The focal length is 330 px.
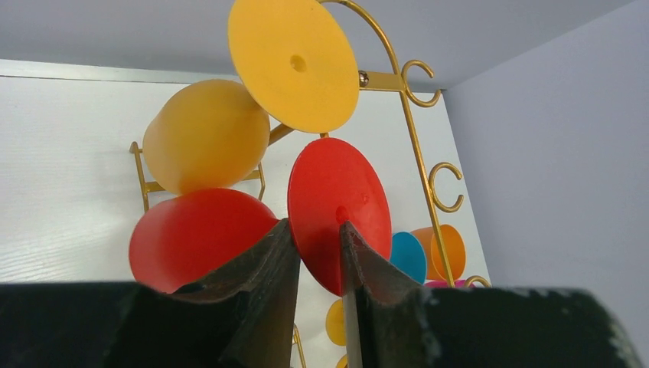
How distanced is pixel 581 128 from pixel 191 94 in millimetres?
762

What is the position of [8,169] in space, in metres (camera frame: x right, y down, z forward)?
(-0.336, -0.020, 0.345)

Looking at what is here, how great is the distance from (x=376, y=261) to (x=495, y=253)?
87.3 centimetres

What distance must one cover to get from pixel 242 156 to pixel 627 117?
2.432 ft

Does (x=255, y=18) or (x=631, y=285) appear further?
(x=631, y=285)

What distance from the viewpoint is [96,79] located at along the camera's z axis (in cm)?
41.2

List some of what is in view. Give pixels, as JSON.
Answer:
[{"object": "red wine glass", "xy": [337, 191]}, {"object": "wine glass rack", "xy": [413, 133]}]

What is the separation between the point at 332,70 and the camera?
17.2 cm

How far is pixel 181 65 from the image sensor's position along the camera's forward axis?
48.5 cm

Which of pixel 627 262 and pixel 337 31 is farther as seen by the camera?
pixel 627 262

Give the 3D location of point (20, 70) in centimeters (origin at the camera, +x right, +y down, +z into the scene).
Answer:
(-34.7, -13.2, 36.9)

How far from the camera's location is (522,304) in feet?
0.11

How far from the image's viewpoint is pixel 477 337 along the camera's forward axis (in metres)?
0.03

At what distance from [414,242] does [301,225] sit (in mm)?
345

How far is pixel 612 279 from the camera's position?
2.191ft

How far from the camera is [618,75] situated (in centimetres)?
61.6

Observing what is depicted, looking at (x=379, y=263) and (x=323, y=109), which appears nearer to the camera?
(x=379, y=263)

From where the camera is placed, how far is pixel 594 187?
0.67 meters
